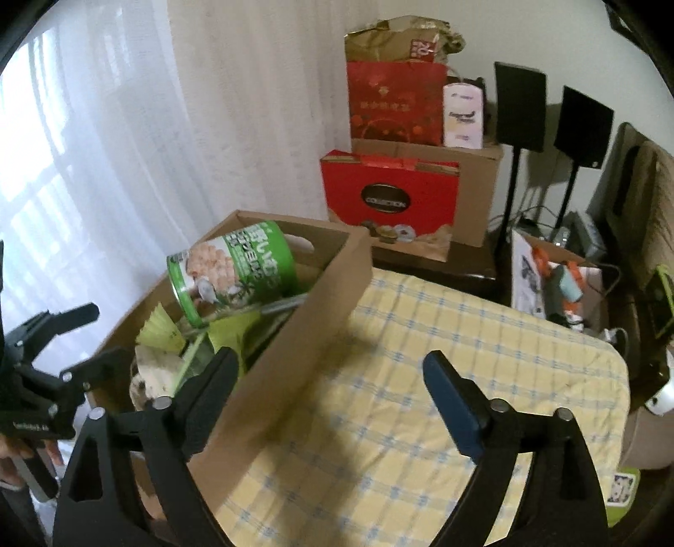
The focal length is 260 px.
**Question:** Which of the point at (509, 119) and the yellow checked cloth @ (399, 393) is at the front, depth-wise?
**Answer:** the yellow checked cloth @ (399, 393)

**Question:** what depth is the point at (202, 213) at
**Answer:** roughly 368 mm

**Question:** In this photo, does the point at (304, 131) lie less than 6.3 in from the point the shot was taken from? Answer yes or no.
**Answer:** no

